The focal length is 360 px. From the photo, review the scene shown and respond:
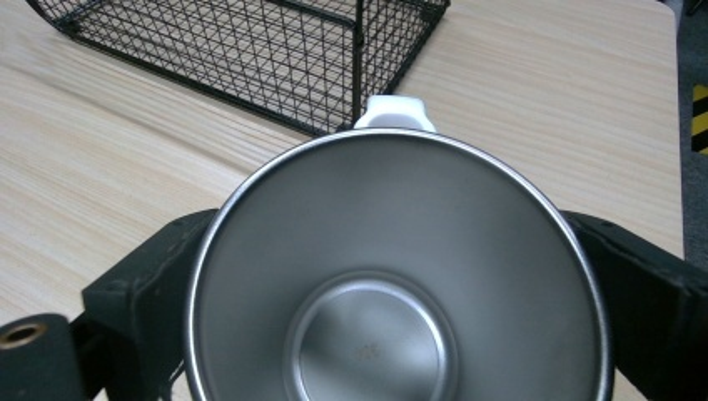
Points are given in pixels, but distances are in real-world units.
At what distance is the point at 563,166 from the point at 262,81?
0.241 meters

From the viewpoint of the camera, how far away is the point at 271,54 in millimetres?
314

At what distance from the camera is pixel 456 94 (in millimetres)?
300

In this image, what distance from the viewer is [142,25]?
34.2 centimetres

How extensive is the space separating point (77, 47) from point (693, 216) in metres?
1.385

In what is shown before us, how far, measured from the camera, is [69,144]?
26.7 cm

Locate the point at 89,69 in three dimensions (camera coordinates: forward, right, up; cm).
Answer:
(31.2, -22.9, 11.3)

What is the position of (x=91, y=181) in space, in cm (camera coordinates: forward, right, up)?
(24.8, -18.1, 1.3)

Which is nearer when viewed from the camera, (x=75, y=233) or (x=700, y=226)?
(x=75, y=233)

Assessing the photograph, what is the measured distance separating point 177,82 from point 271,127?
99 millimetres

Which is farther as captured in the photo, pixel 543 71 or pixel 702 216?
pixel 702 216

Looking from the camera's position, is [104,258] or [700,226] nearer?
[104,258]

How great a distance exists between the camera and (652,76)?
0.316m

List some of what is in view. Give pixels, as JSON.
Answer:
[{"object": "cup", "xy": [401, 276]}]

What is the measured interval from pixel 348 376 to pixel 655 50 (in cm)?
41.6

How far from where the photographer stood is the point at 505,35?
0.344 meters

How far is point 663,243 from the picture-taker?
0.752ft

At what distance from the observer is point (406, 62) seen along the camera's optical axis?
0.312 meters
